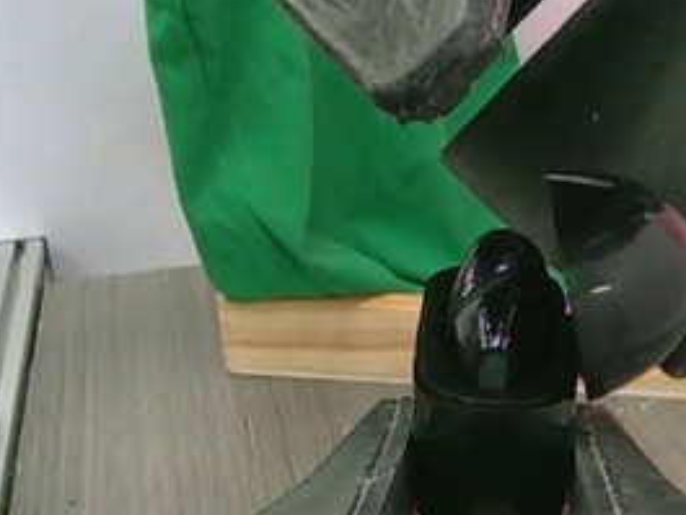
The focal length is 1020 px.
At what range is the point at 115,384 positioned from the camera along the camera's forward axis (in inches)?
23.91

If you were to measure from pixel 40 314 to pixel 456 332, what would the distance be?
0.607 meters

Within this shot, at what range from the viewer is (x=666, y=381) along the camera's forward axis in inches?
21.76

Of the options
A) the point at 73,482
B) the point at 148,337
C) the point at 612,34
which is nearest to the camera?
the point at 612,34

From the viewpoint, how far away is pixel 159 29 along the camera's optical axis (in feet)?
1.626

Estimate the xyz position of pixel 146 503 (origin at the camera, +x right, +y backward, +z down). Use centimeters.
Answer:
(-9.4, -51.1, 12.0)

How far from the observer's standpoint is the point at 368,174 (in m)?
0.620

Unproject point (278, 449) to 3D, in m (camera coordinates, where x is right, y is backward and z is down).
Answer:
(-0.033, -0.541, 0.101)

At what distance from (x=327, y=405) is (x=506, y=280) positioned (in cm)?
45.4

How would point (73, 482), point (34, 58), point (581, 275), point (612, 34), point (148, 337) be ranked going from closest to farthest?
point (581, 275), point (612, 34), point (73, 482), point (148, 337), point (34, 58)

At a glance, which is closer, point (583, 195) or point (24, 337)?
point (583, 195)

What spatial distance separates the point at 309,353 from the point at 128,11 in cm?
28.4

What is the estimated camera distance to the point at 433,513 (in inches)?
4.99

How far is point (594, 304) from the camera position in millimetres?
117

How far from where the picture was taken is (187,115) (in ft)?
1.702

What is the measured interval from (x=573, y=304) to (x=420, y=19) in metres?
0.039

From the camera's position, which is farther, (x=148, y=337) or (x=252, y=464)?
(x=148, y=337)

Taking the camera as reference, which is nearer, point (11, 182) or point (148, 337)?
point (148, 337)

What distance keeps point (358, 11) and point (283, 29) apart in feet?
1.380

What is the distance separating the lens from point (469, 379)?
11.9 cm

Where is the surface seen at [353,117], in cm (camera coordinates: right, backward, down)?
(0.8, -59.9, -8.0)

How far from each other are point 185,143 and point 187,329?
16.7 cm

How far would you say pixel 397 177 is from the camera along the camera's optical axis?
0.624m
